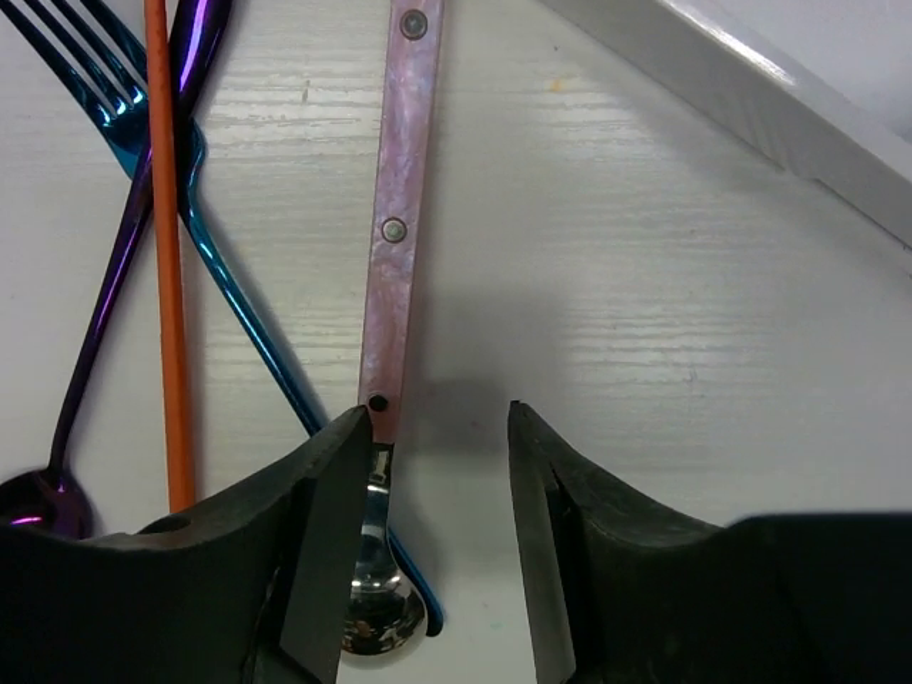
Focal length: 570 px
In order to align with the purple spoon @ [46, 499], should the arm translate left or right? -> Going by the photo, left.
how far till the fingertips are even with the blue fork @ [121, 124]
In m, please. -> Still 0.054 metres.
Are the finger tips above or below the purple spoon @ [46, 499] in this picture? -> In the picture, the finger tips are above the purple spoon @ [46, 499].
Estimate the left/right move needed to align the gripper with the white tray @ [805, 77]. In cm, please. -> Close to 6.5 centimetres to the right.
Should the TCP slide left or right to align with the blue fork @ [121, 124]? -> Looks like left.
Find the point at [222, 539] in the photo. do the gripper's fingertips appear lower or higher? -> The gripper's fingertips are higher in the photo.
